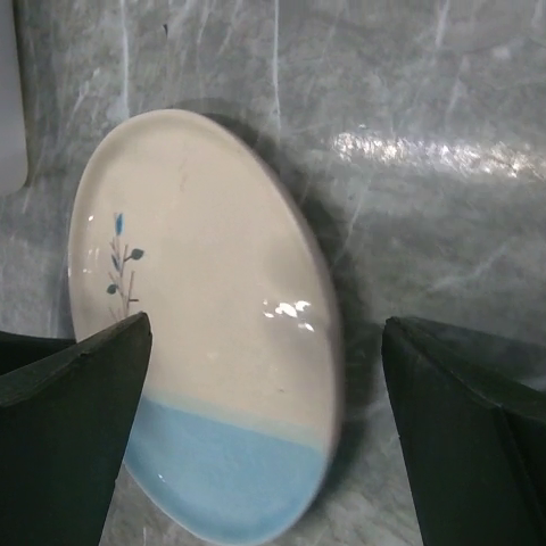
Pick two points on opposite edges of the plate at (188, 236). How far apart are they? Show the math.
Physical span ≈ 20.0 cm
Opposite edges: (130, 120), (288, 526)
Span in the image = sqrt((288 - 130)^2 + (526 - 120)^2) = 436 px
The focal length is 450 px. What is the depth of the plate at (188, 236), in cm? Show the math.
Depth = focal length * physical span / span in the image = 450 * 20.0 / 436 = 20.6 cm
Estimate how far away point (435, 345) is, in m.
0.112
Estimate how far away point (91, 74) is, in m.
0.262
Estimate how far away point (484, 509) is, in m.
0.076
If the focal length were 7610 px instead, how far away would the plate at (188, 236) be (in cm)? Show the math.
Depth = focal length * physical span / span in the image = 7610 * 20.0 / 436 = 349.1 cm
